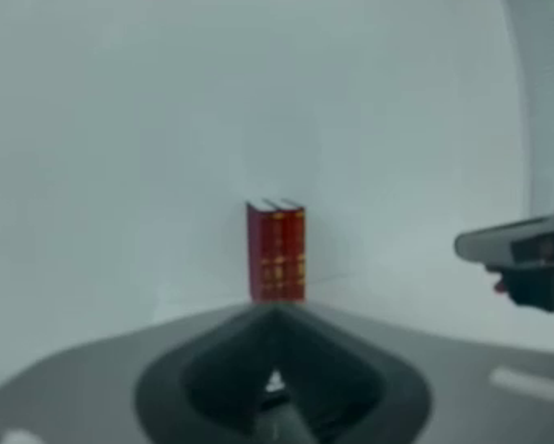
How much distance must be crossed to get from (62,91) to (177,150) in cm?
34.1

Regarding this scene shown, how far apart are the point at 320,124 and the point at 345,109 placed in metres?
0.10

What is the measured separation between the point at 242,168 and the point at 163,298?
0.41m

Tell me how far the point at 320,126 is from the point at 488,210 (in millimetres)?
813

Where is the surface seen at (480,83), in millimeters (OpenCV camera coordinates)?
(878, -552, 764)

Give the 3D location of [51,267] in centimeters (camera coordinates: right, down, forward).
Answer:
(-58.2, 14.1, 50.6)

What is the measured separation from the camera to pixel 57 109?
435 mm

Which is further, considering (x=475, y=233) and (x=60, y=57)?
(x=60, y=57)

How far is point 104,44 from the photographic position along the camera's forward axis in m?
0.44

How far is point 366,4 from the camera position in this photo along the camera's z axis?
25.07 inches

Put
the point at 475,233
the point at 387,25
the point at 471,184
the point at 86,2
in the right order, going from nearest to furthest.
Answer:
the point at 475,233 → the point at 86,2 → the point at 387,25 → the point at 471,184

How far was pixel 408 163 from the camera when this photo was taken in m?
0.81

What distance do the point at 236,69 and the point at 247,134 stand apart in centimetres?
18.0

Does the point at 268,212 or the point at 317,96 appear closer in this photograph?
the point at 268,212

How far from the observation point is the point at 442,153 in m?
0.87

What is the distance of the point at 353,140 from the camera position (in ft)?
2.35

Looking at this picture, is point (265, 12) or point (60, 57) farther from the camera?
point (265, 12)

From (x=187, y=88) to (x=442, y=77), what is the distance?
39.87 inches

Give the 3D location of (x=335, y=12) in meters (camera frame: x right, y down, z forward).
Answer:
(0.198, -0.671, 0.609)

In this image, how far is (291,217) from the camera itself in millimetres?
510

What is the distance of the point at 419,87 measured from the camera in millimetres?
773

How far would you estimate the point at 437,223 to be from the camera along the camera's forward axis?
92.6 cm

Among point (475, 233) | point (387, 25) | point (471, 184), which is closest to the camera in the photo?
point (475, 233)
